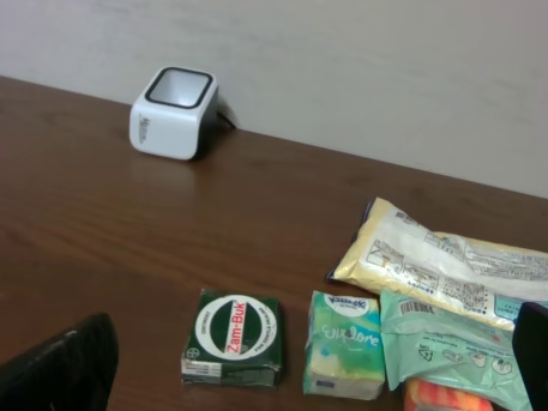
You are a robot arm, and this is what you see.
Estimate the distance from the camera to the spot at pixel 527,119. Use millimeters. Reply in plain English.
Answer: The camera is separated from the spot at pixel 527,119 by 522 millimetres.
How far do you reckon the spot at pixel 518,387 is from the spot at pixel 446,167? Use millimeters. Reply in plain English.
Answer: A string stretched from the spot at pixel 518,387 to the spot at pixel 446,167 would measure 414 millimetres.
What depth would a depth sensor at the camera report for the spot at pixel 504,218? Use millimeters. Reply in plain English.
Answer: The distance between the camera and the spot at pixel 504,218 comes out to 486 millimetres.
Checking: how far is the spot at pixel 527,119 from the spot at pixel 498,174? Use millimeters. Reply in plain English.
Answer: The direct distance between the spot at pixel 527,119 and the spot at pixel 498,174 works out to 91 millimetres.
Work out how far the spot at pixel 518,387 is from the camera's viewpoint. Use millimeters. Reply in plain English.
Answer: Measured from the camera, the spot at pixel 518,387 is 225 millimetres away.
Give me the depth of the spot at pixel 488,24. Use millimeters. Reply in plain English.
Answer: The spot at pixel 488,24 appears at a camera distance of 478 millimetres.
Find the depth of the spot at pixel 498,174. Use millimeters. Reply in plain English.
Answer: The distance from the camera to the spot at pixel 498,174 is 570 millimetres.
